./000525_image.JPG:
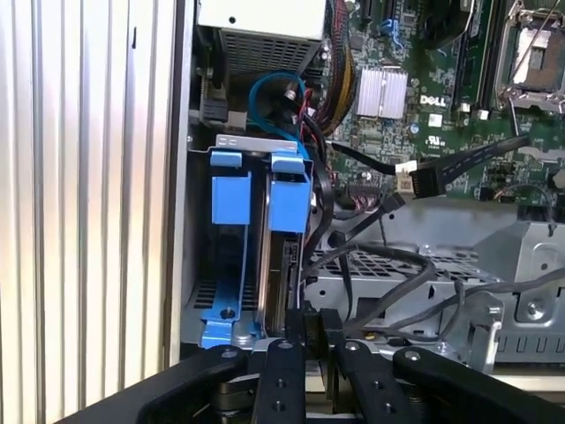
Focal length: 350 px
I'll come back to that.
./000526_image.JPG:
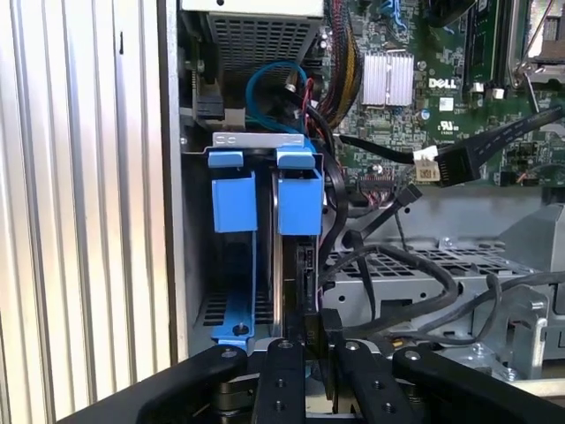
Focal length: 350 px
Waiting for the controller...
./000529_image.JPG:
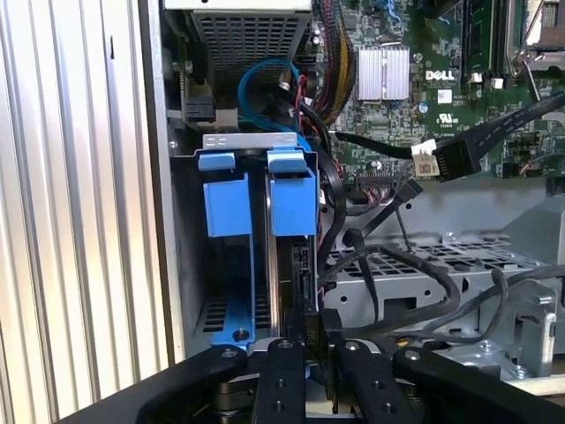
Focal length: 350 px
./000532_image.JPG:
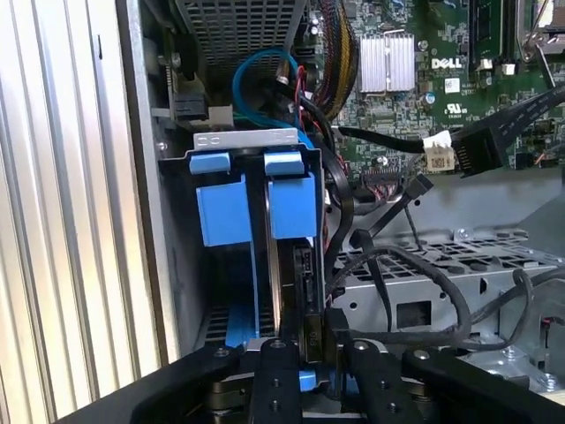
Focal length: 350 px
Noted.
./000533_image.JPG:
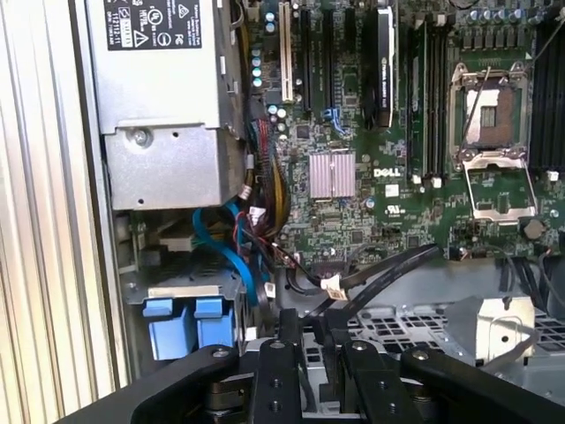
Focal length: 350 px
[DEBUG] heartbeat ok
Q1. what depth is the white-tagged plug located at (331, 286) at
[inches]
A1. 9.1

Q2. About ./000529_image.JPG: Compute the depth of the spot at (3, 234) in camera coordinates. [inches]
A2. 11.8

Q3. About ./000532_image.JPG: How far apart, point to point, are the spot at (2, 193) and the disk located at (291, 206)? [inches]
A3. 10.6

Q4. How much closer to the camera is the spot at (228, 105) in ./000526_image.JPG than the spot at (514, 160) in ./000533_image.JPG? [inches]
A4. 3.7

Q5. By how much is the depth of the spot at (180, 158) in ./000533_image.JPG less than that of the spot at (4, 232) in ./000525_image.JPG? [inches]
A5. 5.0

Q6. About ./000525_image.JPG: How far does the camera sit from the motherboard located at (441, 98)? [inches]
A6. 13.0

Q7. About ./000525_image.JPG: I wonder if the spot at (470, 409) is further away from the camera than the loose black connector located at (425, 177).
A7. no

